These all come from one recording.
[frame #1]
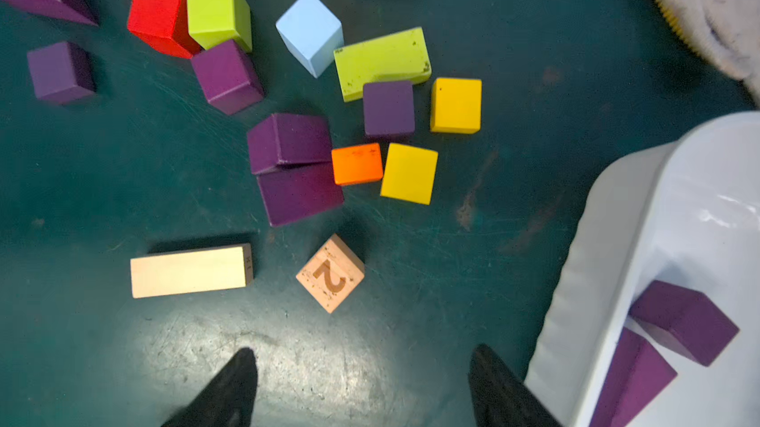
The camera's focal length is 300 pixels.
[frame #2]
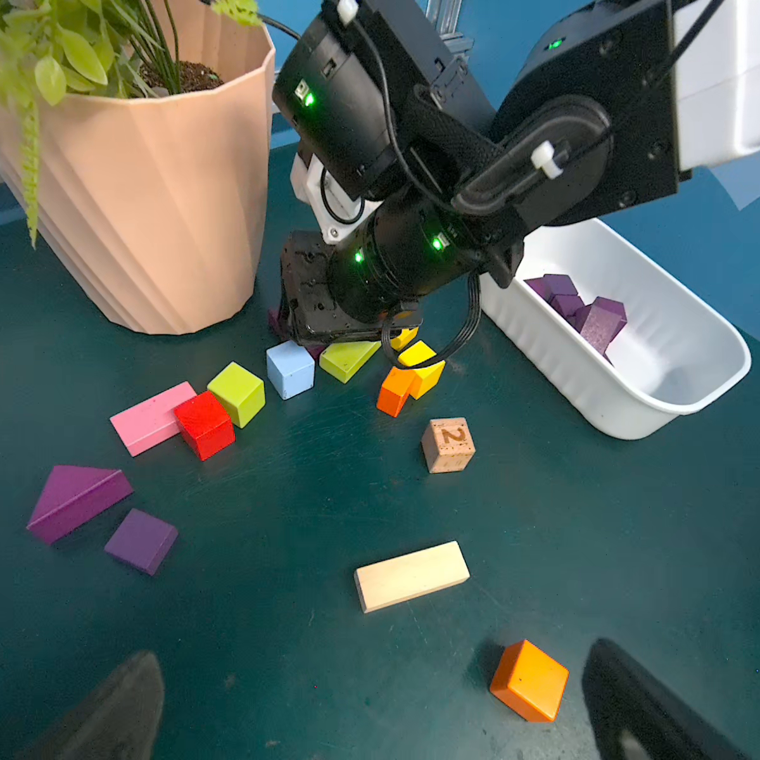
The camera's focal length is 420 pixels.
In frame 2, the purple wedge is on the left.
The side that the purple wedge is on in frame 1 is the right.
